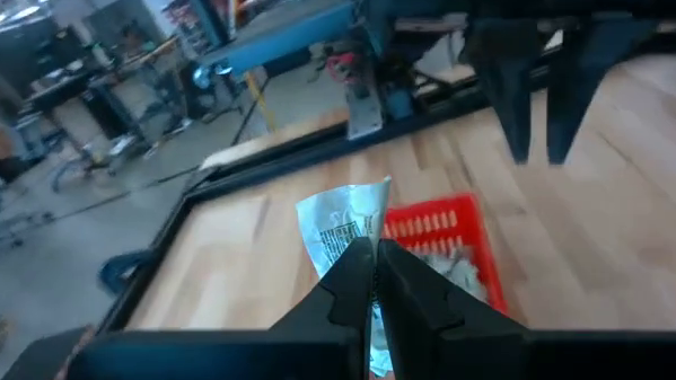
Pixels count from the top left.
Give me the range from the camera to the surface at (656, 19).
Maybe 18.1 centimetres.
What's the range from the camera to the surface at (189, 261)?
Roughly 47.3 centimetres.
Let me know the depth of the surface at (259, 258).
Somewhere near 42.1 centimetres.
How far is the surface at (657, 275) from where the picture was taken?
Its depth is about 23.6 centimetres.
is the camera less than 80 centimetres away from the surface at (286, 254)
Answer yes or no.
Yes
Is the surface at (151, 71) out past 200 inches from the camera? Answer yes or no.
No
